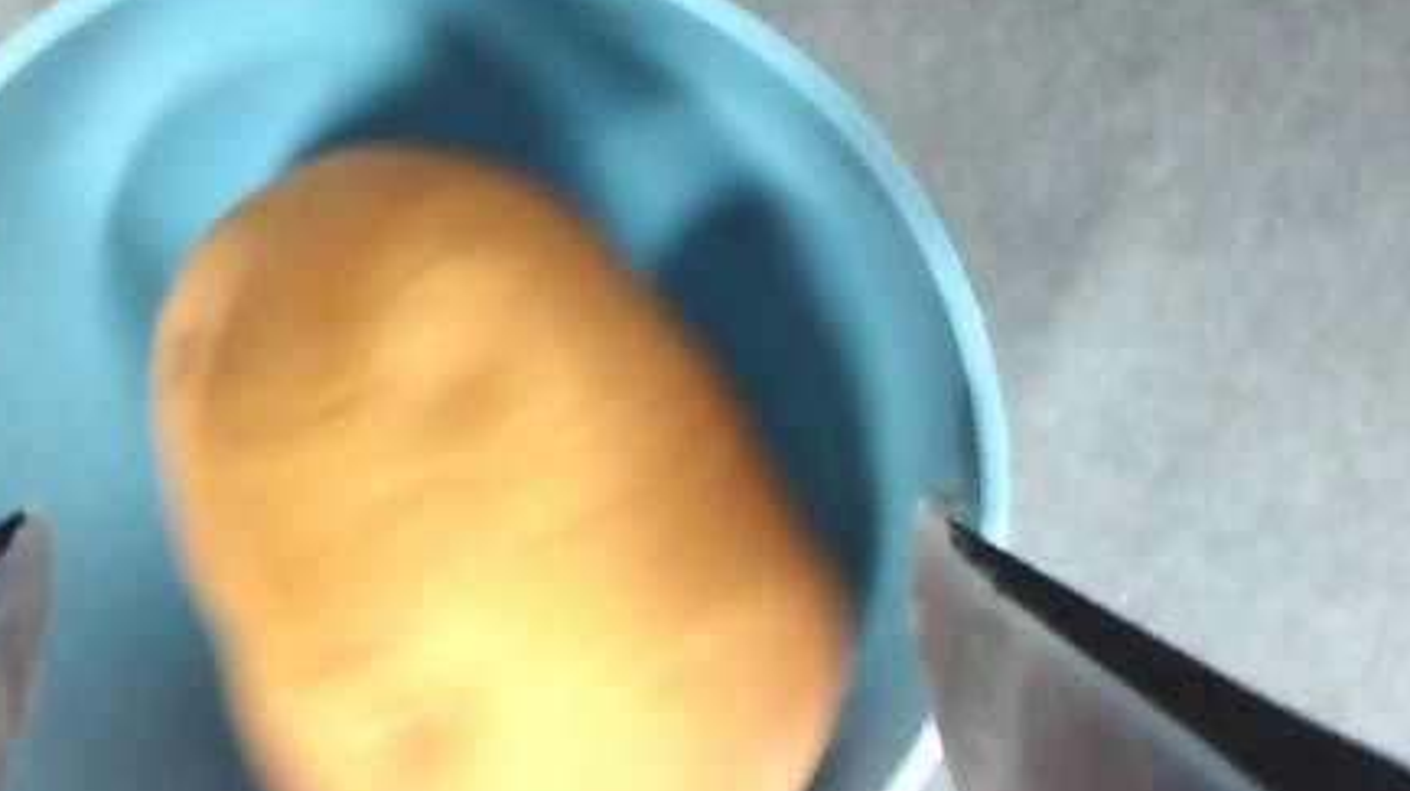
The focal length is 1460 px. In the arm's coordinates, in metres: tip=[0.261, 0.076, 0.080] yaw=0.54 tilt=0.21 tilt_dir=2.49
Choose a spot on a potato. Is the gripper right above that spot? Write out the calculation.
Potato: at (529, 620)
Going straight down, the gripper lands at: (512, 489)
Offset right in the picture ≈ 0.002 m
Offset up in the picture ≈ -0.014 m
Picture right, in the arm's axes = (cos(yaw), sin(yaw)) = (cos(0.54), sin(0.54)) = (0.858, 0.514)
Picture up, in the arm's axes = (-sin(yaw), cos(yaw)) = (-0.514, 0.858)
Move = offset right × picture right + offset up × picture up = 0.002 × (0.858, 0.514) + (-0.014) × (-0.514, 0.858) = (0.009, -0.011) m
New position = tip + move = (0.261, 0.076) + (0.009, -0.011) = (0.270, 0.065) m
Distance to move = √(0.009² + (-0.011)²) = 0.014 m
Lined up (within 0.02 m)? 0.014 < 0.02, so yes
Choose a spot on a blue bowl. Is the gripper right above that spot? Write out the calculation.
Blue bowl: at (255, 43)
Going straight down, the gripper lands at: (512, 489)
Offset right in the picture ≈ -0.032 m
Offset up in the picture ≈ 0.044 m
Picture right, in the arm's axes = (cos(yaw), sin(yaw)) = (cos(0.54), sin(0.54)) = (0.858, 0.514)
Picture up, in the arm's axes = (-sin(yaw), cos(yaw)) = (-0.514, 0.858)
Move = offset right × picture right + offset up × picture up = -0.032 × (0.858, 0.514) + 0.044 × (-0.514, 0.858) = (-0.050, 0.021) m
New position = tip + move = (0.261, 0.076) + (-0.050, 0.021) = (0.211, 0.097) m
Distance to move = √((-0.050)² + 0.021²) = 0.054 m
Lined up (within 0.02 m)? 0.054 ≥ 0.02, so no
